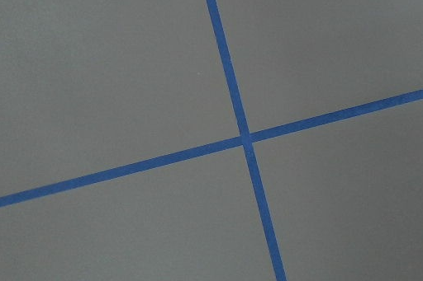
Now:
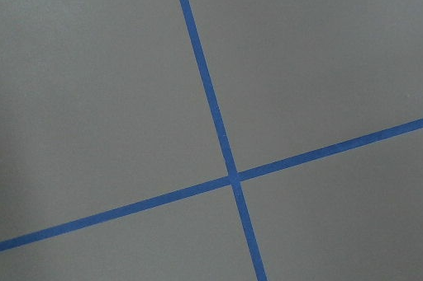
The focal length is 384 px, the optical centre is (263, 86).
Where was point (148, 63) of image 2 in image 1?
[158, 15]
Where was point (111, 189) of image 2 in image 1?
[116, 146]
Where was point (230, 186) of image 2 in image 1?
[241, 147]
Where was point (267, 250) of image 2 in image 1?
[278, 214]
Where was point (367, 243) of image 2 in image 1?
[382, 210]
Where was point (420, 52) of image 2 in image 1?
out of view
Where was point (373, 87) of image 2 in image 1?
[395, 49]
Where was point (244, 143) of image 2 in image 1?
[258, 103]
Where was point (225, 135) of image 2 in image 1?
[237, 94]
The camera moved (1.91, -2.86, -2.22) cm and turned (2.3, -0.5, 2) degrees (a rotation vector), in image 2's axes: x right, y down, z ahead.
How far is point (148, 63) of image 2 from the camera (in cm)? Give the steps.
In image 1: (158, 15)
Lens distortion: small
Without the rotation = (158, 15) rotated by (-2.3, 0.5, -2) degrees = (160, 35)
Disparity in y = 35 − 63 = -28 px
Pixels from centre = 35 − 86 = -51 px
Depth = (focal length × move down − pixels from centre × move ahead) / disparity = (384 × (-2.86) − (-51) × (-2.22)) / (-28) = (-1098.24 − 113.22) / (-28) = -1211.46 / (-28) = 43.3 cm
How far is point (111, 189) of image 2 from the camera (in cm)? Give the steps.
In image 1: (116, 146)
Lens distortion: small
Without the rotation = (116, 146) rotated by (-2.3, 0.5, -2) degrees = (121, 167)
Disparity in y = 167 − 189 = -22 px
Pixels from centre = 167 − 86 = 81 px
Depth = (focal length × move down − pixels from centre × move ahead) / disparity = (384 × (-2.86) − 81 × (-2.22)) / (-22) = (-1098.24 − (-179.82)) / (-22) = -918.42 / (-22) = 41.7 cm
